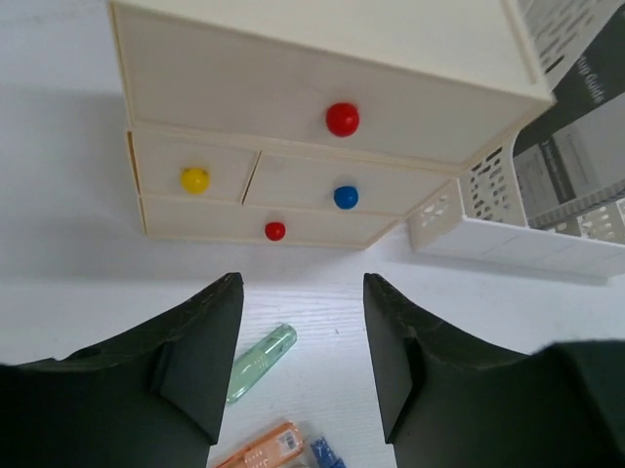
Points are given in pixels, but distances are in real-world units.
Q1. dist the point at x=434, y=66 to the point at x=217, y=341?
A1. Around 16.8 cm.

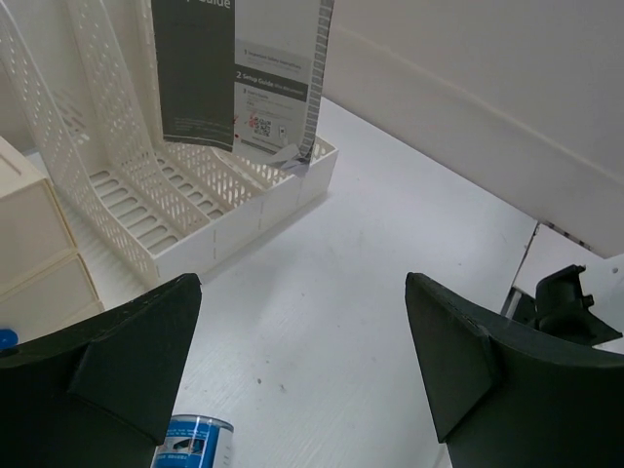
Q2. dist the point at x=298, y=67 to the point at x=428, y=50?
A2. Around 41.6 cm.

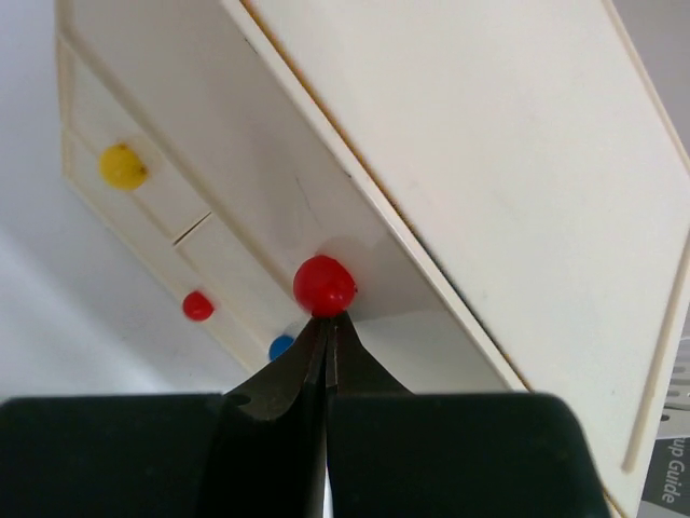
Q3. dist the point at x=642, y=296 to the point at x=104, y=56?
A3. Around 20.3 cm.

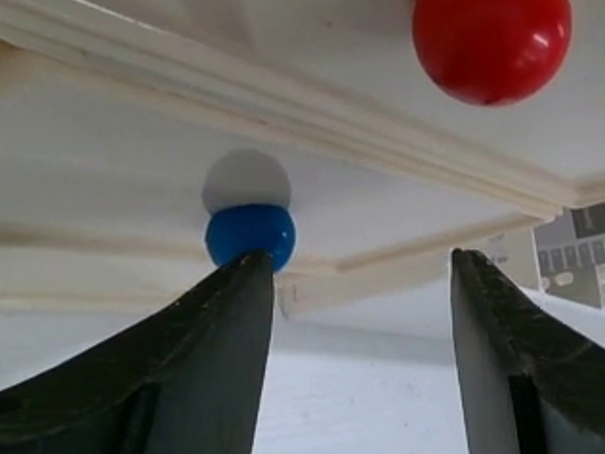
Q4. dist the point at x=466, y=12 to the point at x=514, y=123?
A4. Around 5.8 cm.

